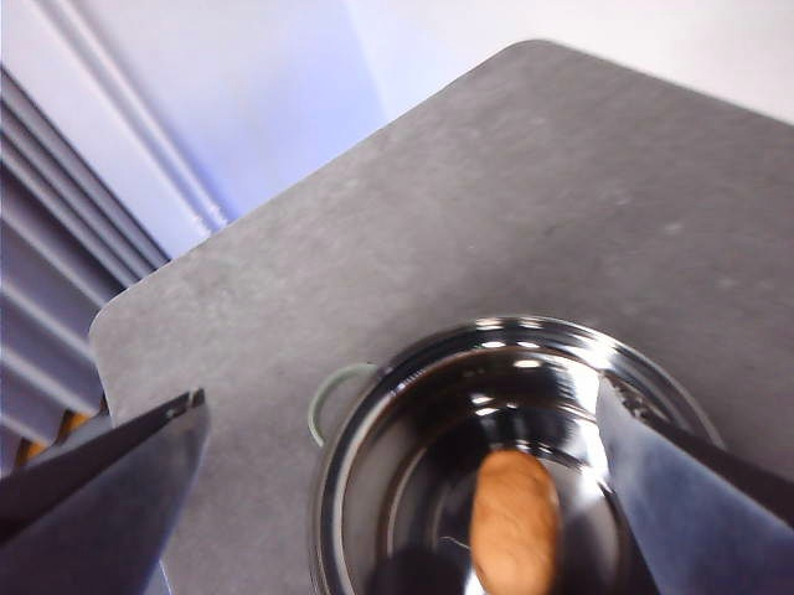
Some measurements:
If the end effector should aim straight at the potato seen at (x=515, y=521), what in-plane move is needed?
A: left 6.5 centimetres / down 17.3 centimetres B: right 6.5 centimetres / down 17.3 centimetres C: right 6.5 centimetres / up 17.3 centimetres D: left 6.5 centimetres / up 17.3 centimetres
B
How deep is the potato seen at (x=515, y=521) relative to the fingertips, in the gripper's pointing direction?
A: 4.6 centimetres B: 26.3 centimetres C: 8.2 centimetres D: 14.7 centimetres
D
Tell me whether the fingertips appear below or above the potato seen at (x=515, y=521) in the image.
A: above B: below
A
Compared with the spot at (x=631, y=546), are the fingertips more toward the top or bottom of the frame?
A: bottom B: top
B
